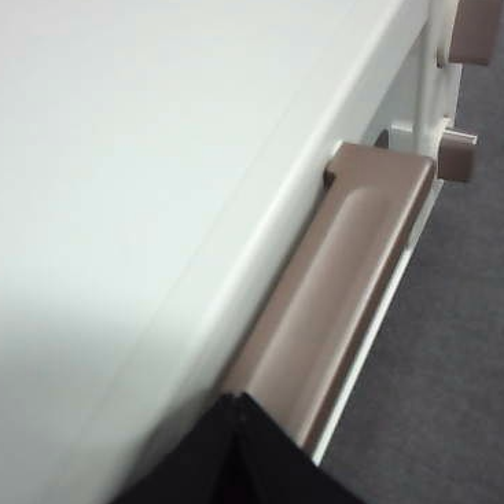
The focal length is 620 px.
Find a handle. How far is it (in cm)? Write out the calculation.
Pixel: (293, 363)
Edges: (285, 266), (375, 307)
Size in pixels = sqrt((375 - 285)**2 + (307 - 266)**2) = 99 px
Real size ~ 2.4 cm
Depth = focal length * real size / size in pixels = 620 * 2.4 / 99 = 15.0 cm
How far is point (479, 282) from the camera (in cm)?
36.3
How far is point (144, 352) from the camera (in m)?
0.134
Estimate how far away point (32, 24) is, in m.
0.200
